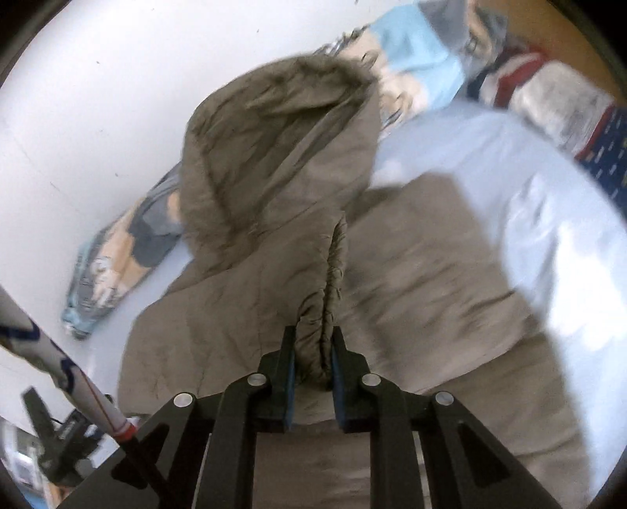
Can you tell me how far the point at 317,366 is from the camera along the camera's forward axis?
0.099m

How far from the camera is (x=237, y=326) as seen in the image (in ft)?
0.735

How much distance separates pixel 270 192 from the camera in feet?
0.922

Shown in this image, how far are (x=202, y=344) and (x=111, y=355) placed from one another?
17.50 inches

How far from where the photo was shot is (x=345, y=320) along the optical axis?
0.176 metres

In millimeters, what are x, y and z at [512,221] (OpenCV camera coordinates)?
(206, -50, 175)

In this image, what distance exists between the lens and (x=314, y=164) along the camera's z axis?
24.2cm

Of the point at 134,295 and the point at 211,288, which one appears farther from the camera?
the point at 134,295

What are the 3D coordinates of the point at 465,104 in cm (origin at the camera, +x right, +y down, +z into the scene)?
(32.9, -34.9, 33.5)

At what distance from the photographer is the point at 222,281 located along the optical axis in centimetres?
27.6

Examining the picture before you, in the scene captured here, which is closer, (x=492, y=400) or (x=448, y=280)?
(x=492, y=400)

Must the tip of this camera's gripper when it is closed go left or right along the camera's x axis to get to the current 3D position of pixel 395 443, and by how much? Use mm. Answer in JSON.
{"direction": "right", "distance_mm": 21}

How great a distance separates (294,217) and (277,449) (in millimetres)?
234

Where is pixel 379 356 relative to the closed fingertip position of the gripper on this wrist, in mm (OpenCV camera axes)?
(46, 21, 20)

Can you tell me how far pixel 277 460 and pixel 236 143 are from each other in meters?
0.330

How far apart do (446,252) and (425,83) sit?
1.210 ft

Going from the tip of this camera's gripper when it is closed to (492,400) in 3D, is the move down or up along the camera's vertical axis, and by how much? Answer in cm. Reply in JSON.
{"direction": "down", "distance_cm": 3.9}

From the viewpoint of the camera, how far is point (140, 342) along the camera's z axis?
0.884 feet

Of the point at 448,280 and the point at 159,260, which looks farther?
the point at 159,260

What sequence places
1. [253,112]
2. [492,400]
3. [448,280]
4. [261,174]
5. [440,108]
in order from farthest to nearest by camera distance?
[440,108]
[261,174]
[253,112]
[448,280]
[492,400]

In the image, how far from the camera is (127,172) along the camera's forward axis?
764 millimetres

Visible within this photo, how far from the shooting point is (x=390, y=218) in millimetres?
206

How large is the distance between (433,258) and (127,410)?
38.0 cm

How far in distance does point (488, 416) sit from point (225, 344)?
225 millimetres

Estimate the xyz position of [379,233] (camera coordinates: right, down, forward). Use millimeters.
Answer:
(61, -32, 202)

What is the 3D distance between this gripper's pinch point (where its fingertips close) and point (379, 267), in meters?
0.088

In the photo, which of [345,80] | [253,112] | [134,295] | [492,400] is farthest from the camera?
[134,295]
